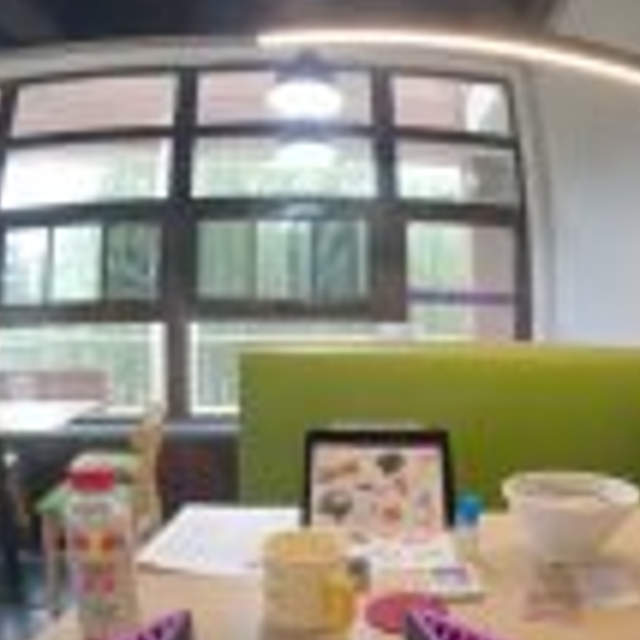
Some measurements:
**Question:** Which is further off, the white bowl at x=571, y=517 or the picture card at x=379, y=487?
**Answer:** The picture card.

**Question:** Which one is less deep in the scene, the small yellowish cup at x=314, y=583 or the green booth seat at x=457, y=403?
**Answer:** The small yellowish cup is nearer the lens.

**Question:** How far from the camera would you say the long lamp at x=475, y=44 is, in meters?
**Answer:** 1.08 m or so.

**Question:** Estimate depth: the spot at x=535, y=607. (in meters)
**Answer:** Close to 0.45 m.

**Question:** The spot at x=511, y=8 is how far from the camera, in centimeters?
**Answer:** Somewhere near 259 cm.

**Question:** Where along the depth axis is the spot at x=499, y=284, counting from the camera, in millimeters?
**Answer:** Approximately 3237 mm.

